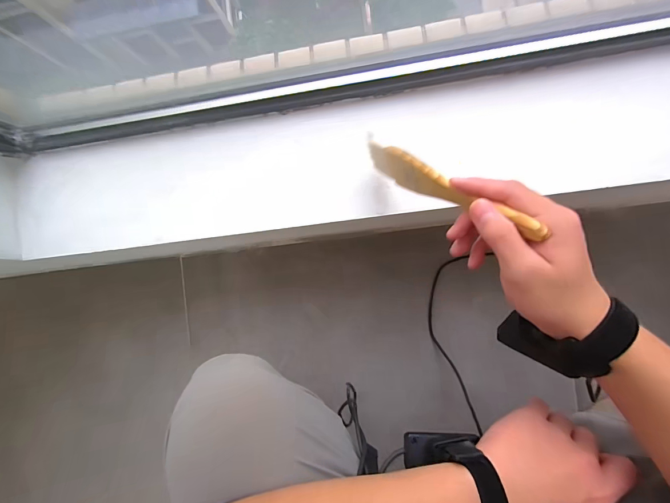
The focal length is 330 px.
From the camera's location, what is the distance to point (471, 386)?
606mm

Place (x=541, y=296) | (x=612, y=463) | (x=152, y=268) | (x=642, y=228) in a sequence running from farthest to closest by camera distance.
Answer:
(x=152, y=268)
(x=642, y=228)
(x=612, y=463)
(x=541, y=296)

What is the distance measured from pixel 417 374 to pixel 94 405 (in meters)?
0.879

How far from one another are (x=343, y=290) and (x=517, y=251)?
17.99 inches

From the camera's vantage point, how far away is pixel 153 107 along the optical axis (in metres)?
0.515

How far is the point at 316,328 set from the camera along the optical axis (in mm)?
657

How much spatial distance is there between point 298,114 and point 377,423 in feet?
2.085

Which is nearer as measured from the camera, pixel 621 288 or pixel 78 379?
pixel 621 288

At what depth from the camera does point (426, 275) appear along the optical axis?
2.162ft

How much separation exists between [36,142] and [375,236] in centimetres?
54.2

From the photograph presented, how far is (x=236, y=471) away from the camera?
302mm

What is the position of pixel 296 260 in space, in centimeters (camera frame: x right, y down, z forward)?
(-7.7, 1.9, 66.2)

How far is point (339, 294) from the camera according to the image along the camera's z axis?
665 millimetres

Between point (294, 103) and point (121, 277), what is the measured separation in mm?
566

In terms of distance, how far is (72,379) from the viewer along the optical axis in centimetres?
86.3

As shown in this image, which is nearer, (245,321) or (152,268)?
(245,321)

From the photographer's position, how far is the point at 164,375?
0.699 meters

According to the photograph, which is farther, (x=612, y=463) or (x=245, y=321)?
(x=245, y=321)

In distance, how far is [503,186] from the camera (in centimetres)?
24.3

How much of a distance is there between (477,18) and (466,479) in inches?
19.77

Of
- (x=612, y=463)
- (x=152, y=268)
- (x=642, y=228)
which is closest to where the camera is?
(x=612, y=463)

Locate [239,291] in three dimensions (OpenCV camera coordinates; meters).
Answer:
(-0.204, 0.086, 0.692)

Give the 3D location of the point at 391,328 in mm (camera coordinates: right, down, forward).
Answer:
(117, 159, 668)
